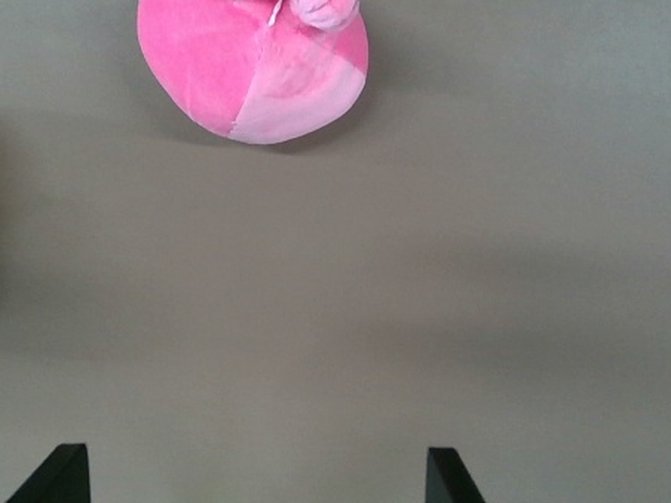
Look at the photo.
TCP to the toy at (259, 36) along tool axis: 0.24 m.
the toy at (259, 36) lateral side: Left.
